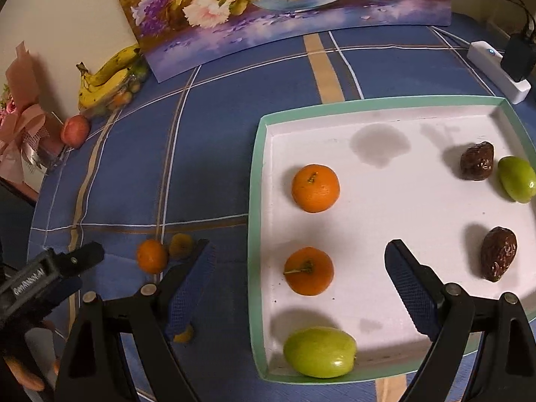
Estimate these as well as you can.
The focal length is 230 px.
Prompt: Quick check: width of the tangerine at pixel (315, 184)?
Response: That'd be about 37 millimeters.

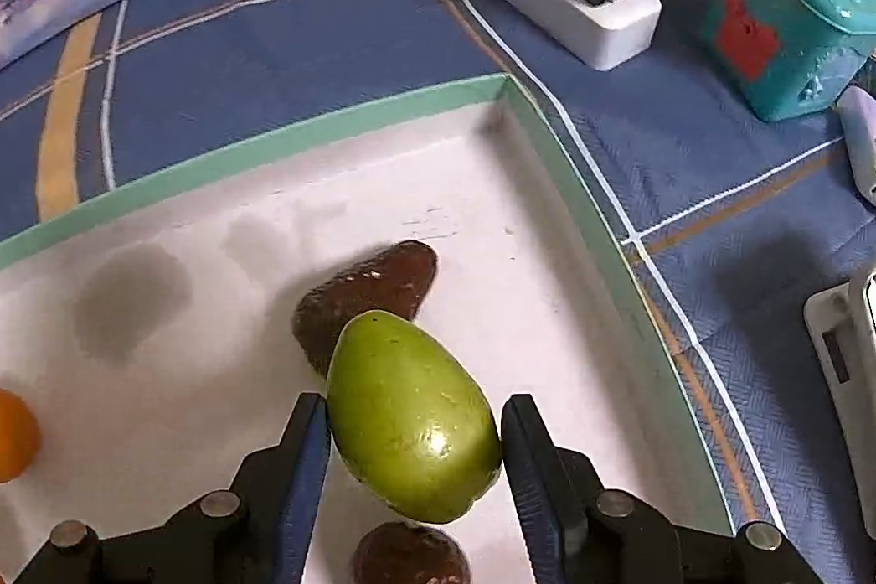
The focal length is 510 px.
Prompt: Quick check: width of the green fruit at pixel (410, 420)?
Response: That'd be about 47 millimeters.

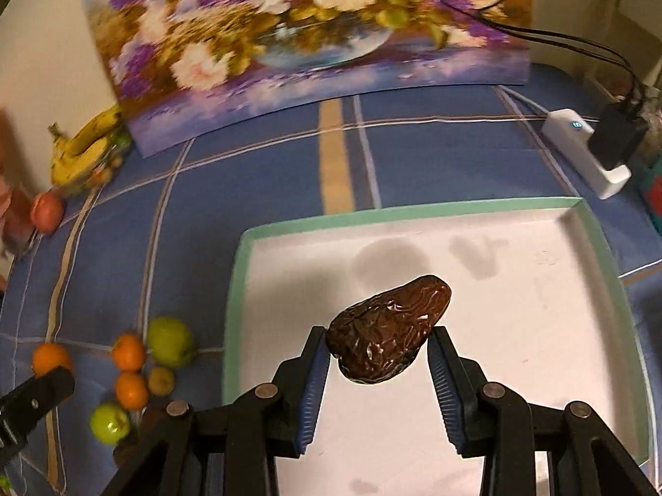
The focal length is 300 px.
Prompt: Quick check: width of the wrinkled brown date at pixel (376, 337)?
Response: That'd be about 29 millimeters.

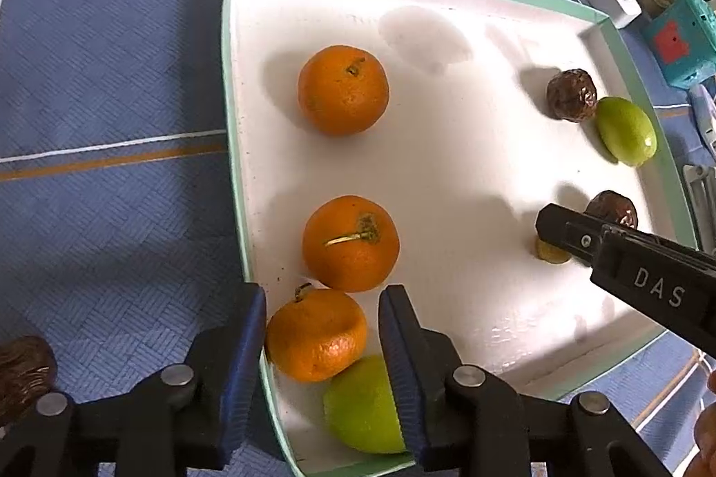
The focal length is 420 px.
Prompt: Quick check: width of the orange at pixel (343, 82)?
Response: That'd be about 37 millimeters.

